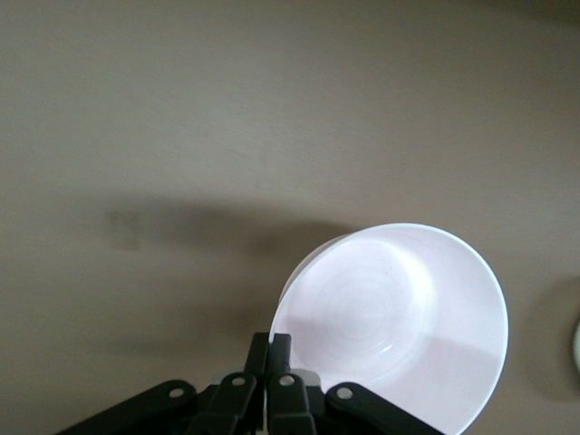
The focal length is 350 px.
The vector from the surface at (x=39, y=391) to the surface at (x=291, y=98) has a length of 11.2 in.
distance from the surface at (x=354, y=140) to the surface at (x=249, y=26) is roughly 4.4 in
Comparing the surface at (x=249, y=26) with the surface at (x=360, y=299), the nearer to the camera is the surface at (x=360, y=299).
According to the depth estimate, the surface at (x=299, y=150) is 10.4 in from the camera.
